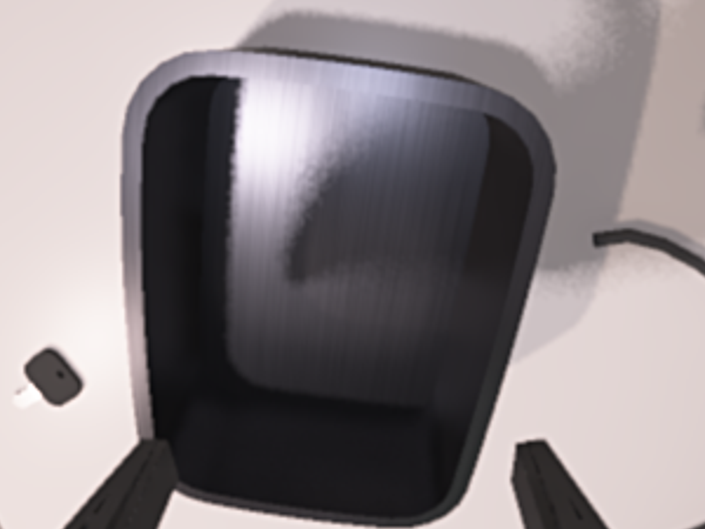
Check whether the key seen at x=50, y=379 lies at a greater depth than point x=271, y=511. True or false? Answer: true
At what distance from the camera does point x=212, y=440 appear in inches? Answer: around 7.1 inches
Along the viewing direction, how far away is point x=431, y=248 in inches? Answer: around 7.1 inches
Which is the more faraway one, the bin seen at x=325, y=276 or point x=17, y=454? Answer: point x=17, y=454
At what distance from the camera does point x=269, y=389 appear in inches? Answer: around 8.1 inches
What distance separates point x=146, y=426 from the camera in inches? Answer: around 5.9 inches
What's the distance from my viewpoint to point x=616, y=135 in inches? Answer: around 6.5 inches
